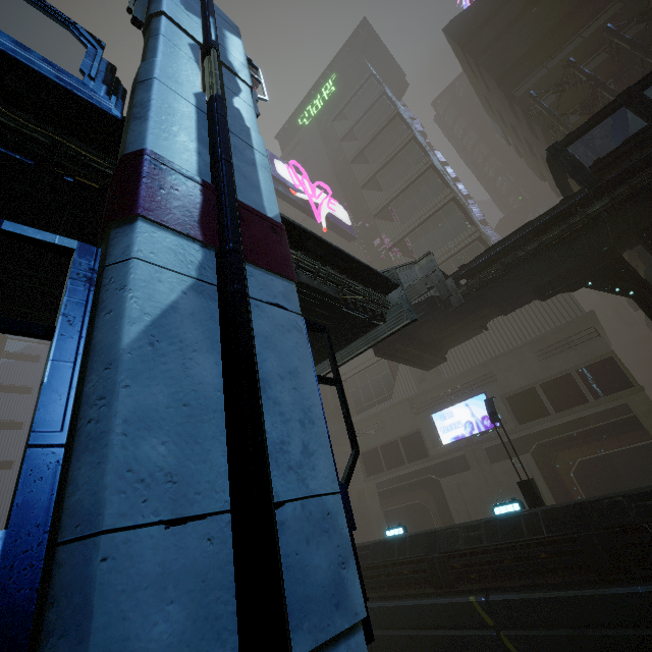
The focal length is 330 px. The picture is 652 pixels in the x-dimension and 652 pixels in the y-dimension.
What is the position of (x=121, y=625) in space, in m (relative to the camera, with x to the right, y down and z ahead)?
(-1.01, 1.48, 1.61)

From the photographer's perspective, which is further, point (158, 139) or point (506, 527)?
point (506, 527)

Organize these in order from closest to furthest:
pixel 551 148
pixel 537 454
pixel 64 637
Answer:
pixel 64 637 → pixel 551 148 → pixel 537 454

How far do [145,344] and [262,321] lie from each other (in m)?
1.25

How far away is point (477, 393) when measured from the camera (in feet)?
92.1

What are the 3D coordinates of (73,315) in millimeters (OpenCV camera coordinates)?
(-1915, -81, 2477)

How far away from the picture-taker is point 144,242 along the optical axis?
9.53ft

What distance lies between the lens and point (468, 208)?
4131 centimetres

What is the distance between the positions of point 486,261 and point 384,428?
26372 millimetres

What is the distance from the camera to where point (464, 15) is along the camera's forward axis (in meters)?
33.4

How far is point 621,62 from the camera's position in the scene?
76.3 ft

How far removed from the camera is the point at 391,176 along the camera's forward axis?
42375 millimetres

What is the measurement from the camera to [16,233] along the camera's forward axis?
8.30 feet

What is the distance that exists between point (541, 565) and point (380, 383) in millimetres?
24813

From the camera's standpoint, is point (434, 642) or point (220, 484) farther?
point (434, 642)

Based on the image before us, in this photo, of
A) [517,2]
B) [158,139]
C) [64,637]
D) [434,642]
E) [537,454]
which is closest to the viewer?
[64,637]

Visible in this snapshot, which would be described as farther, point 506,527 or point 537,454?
point 537,454

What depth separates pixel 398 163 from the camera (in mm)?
42031

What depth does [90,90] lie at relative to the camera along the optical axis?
5340 millimetres

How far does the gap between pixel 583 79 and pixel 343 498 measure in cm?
3217

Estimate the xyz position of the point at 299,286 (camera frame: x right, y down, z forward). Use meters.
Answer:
(-0.63, -0.92, 7.64)

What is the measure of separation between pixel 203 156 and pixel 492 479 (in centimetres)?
2966

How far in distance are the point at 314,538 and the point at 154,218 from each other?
3.15 metres
